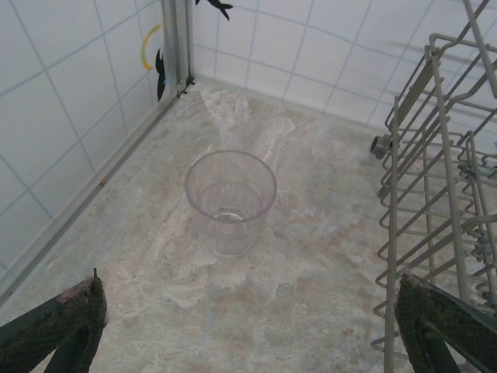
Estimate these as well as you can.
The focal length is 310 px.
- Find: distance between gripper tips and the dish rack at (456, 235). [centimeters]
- Distance from the fingertips to the dish rack: 15.2 centimeters.
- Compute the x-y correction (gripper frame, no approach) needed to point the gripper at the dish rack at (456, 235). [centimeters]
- You'd move 12.5 centimeters to the right and 3.6 centimeters down.
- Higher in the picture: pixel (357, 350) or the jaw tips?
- The jaw tips are higher in the picture.
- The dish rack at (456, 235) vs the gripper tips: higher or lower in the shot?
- The dish rack at (456, 235) is higher in the shot.
